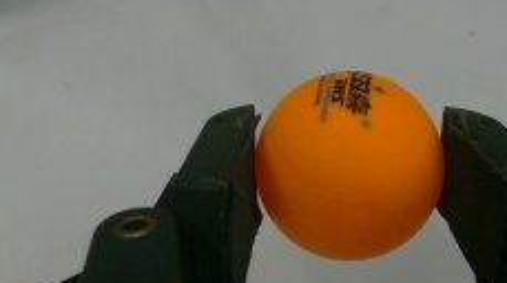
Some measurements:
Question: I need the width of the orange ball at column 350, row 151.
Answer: It's about 3.3 centimetres across.

